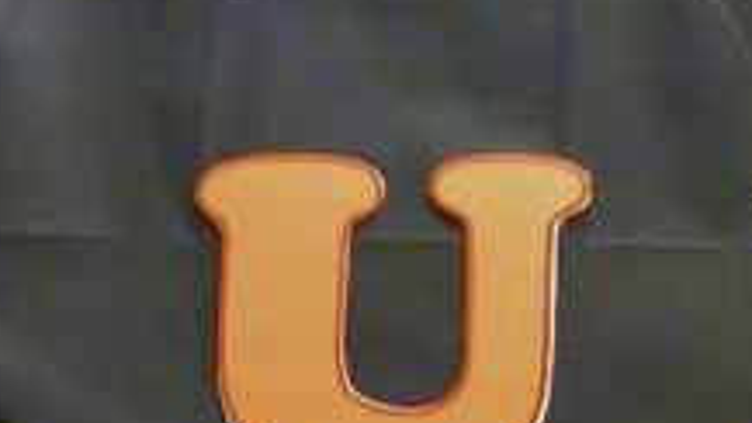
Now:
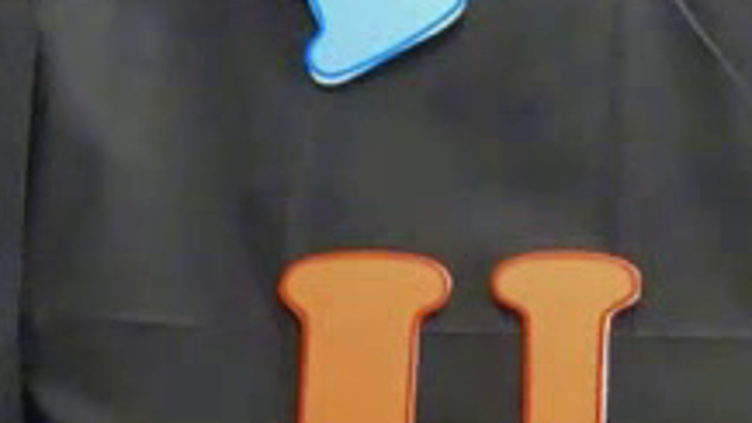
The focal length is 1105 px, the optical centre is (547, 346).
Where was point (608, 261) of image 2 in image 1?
[557, 165]
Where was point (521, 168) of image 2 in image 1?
[463, 65]
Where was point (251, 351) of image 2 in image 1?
[166, 263]
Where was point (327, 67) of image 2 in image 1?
out of view
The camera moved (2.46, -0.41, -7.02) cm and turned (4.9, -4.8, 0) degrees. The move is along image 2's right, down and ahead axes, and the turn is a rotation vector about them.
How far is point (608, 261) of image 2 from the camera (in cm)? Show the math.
Match in image 1: (557, 165)
Lens distortion: too large to triangulate
Depth by eye ≈ 94.5 cm
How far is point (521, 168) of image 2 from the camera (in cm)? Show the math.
Match in image 1: (463, 65)
Lens distortion: too large to triangulate
Depth by eye ≈ 96.9 cm
